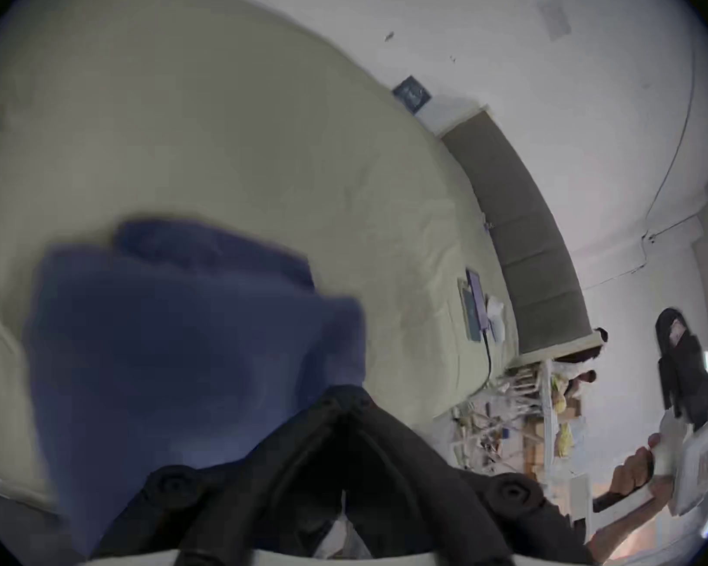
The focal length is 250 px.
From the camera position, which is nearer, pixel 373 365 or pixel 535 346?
pixel 373 365

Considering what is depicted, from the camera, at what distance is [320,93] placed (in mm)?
348

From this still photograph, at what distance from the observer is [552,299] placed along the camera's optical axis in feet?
2.213

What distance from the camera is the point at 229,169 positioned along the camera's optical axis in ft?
0.585

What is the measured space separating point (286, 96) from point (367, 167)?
16.5cm

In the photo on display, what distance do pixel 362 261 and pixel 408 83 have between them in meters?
1.115

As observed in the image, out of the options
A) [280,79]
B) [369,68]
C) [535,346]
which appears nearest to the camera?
[280,79]

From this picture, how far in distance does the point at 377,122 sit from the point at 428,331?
459 mm

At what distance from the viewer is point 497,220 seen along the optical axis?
84.2 cm

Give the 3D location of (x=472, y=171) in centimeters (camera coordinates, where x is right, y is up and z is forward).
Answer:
(52.9, 49.6, 94.3)

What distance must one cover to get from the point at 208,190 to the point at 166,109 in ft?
0.337

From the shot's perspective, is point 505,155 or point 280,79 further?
point 505,155

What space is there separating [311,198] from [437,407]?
0.335 meters

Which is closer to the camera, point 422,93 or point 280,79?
point 280,79

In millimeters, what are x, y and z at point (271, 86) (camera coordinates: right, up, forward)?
(-112, 274, 258)

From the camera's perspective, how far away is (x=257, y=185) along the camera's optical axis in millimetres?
197

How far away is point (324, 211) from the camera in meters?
0.254

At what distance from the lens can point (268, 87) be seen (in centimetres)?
25.1

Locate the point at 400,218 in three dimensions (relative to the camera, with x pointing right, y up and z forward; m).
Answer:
(0.075, 0.104, 0.386)

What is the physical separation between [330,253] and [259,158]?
0.387 feet

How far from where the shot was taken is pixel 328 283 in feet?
0.752

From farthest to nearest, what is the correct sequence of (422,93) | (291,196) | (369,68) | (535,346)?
(422,93)
(369,68)
(535,346)
(291,196)

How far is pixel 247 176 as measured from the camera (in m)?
0.191
